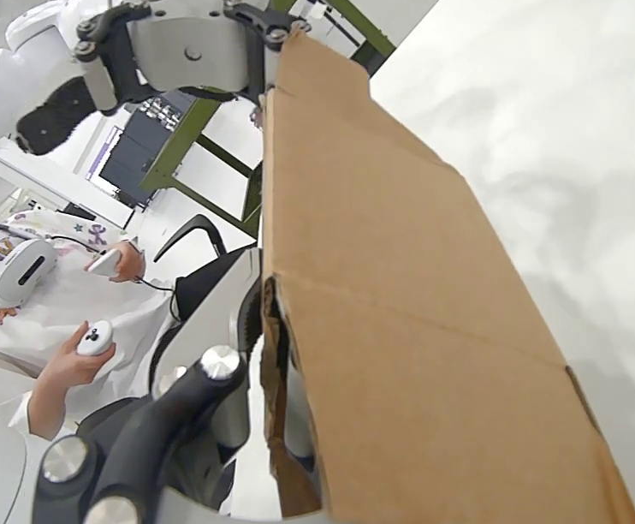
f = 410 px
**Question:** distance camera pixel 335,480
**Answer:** 58 millimeters

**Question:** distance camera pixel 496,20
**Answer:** 388 millimeters

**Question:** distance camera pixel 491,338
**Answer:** 97 millimeters

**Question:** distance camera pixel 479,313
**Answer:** 100 millimeters

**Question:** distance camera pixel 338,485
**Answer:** 58 millimeters

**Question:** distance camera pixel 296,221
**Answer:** 90 millimeters

